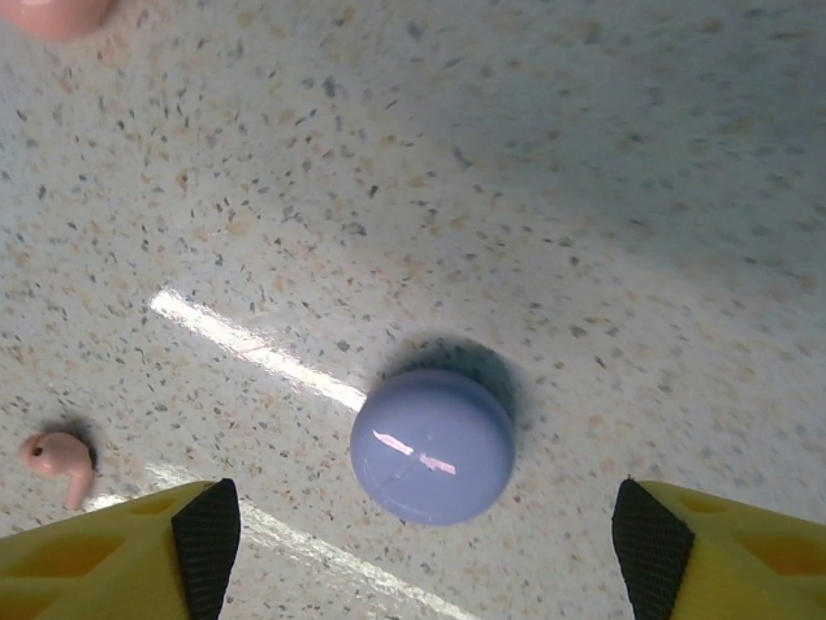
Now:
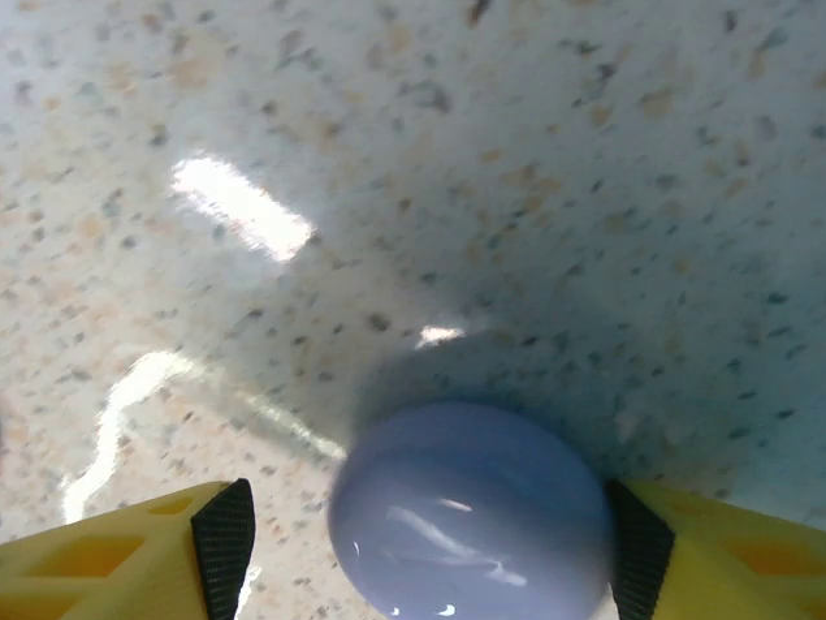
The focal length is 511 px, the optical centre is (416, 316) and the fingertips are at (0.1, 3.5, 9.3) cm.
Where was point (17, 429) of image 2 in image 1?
[110, 456]
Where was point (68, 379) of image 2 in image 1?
[151, 413]
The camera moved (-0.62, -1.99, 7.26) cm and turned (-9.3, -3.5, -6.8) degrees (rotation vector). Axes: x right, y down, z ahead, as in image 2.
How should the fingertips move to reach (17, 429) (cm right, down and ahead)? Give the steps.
Match in image 1: (110, 456)
Lens distortion: small
With the camera's turn undone = (110, 456) rotated by (9.3, 3.5, 6.8) degrees = (149, 334)
Parallax in x = 149 - 17 = 132 px
Pixels from centre = 149 - 416 = -267 px
Depth = (focal length · move right - pixels from centre · move ahead) / parallax = (511 · (-0.62) - (-267) · 7.26) / 132 = (-316.82 - (-1938.42)) / 132 = 1621.6 / 132 = 12.3 cm
Right of the camera = (x - centre x) · depth / focal length = (17 - 416) · 12.3 / 511 = -9.6 cm
Down from the camera = (y - centre y) · depth / focal length = (429 - 316) · 12.3 / 511 = 2.7 cm
Offset = (right, down, depth) - fingertips = (-9.6, 2.7, 12.3) - (0.1, 3.5, 9.3) = (-9.7, -0.8, 3.0) cm
Would the fingertips close on that exact spot? no
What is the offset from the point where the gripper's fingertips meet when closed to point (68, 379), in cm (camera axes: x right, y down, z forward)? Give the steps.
Match in image 1: (151, 413)
Lens distortion: small
With the camera's turn undone = (151, 413) rotated by (9.3, 3.5, 6.8) degrees = (188, 299)
Parallax in x = 188 - 68 = 120 px
Pixels from centre = 188 - 416 = -228 px
Depth = (focal length · move right - pixels from centre · move ahead) / parallax = (511 · (-0.62) - (-228) · 7.26) / 120 = (-316.82 - (-1655.28)) / 120 = 1338.46 / 120 = 11.2 cm
Right of the camera = (x - centre x) · depth / focal length = (68 - 416) · 11.2 / 511 = -7.6 cm
Down from the camera = (y - centre y) · depth / focal length = (379 - 316) · 11.2 / 511 = 1.4 cm
Offset = (right, down, depth) - fingertips = (-7.6, 1.4, 11.2) - (0.1, 3.5, 9.3) = (-7.7, -2.1, 1.9) cm
Would the fingertips close on that exact spot? no
